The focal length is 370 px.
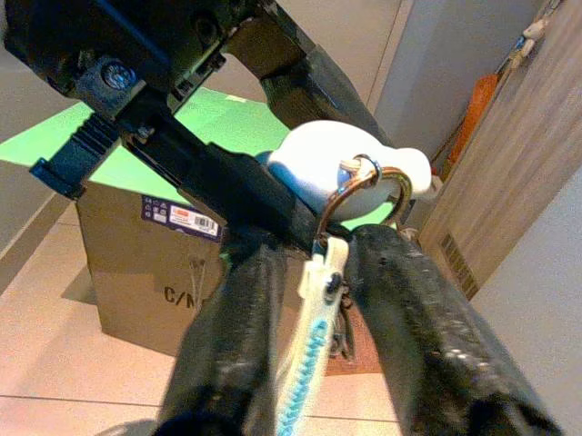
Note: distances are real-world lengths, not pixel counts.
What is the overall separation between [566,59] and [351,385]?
91.6 cm

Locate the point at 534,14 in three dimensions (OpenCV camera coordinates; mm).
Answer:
(730, -595, 1084)

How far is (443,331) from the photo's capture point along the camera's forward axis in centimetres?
6.1

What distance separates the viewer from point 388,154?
4.23 inches

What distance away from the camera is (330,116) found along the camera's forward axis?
0.13m

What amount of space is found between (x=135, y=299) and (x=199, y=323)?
874 millimetres

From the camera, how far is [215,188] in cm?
10.0

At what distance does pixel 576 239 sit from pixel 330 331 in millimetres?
650

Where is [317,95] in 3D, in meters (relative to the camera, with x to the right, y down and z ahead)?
(0.010, -0.043, 0.131)

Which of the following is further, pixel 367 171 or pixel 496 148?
pixel 496 148

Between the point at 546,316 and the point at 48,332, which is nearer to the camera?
the point at 546,316

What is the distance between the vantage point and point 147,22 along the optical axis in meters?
0.08

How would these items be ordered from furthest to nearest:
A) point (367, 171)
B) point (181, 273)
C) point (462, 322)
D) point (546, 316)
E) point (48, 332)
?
point (48, 332), point (181, 273), point (546, 316), point (367, 171), point (462, 322)

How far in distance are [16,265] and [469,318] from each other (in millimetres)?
1309

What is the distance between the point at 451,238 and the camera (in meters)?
1.10

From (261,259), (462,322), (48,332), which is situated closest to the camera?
(462,322)

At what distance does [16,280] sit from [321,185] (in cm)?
125.8

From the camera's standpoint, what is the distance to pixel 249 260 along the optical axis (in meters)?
0.08

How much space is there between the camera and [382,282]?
76mm

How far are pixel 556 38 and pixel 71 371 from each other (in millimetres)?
1385

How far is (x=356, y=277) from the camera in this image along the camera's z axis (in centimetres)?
9.0

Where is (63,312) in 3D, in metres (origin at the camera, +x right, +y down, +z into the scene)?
(-0.620, 0.267, 1.004)

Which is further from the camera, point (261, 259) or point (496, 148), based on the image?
point (496, 148)
